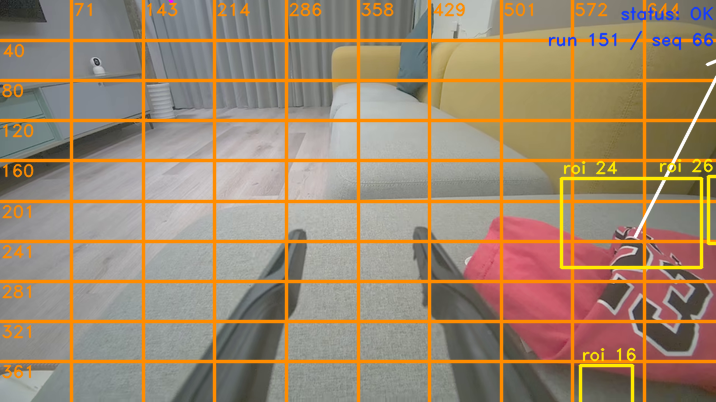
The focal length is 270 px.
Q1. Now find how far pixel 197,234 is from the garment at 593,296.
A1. 46.3 centimeters

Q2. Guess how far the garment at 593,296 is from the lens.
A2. 19.9 centimeters

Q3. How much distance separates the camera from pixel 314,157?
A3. 185.2 centimeters

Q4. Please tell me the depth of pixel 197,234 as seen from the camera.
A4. 39.8 centimeters

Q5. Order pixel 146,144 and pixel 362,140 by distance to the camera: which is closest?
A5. pixel 362,140

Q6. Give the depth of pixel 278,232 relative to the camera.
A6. 38.3 centimeters

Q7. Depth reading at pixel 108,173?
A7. 161.6 centimeters

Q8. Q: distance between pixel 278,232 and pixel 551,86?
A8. 81.3 centimeters

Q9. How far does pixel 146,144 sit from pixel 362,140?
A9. 214.2 centimeters

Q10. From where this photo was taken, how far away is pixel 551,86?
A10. 73.9 centimeters

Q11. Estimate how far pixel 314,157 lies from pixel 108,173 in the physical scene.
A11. 124.8 centimeters

